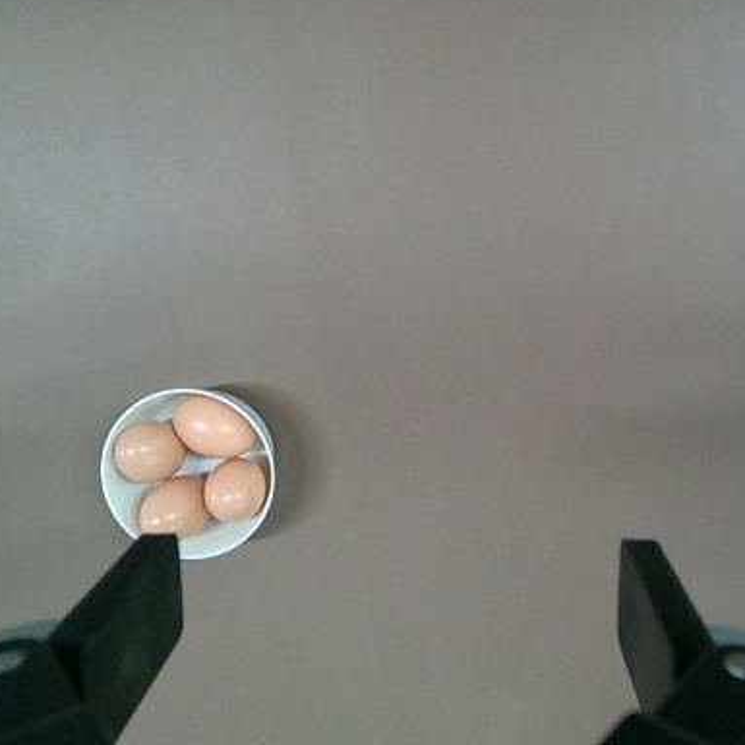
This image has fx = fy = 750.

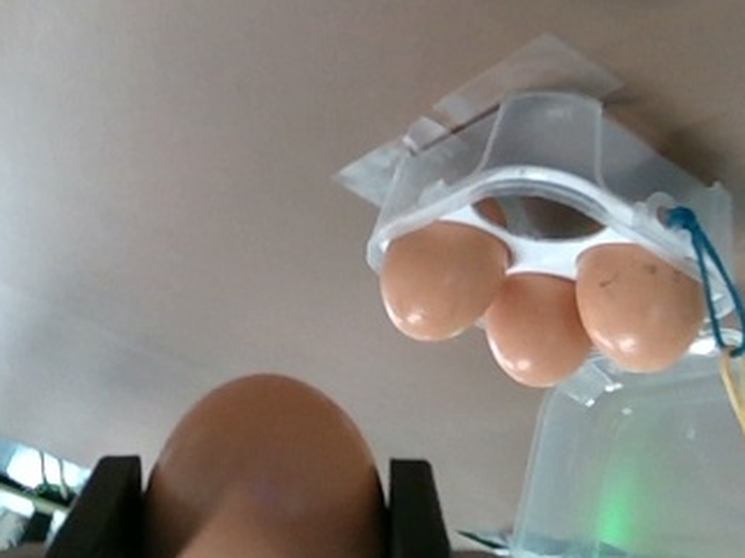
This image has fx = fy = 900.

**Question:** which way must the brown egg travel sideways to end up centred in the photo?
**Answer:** Left.

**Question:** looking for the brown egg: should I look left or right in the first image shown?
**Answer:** Left.

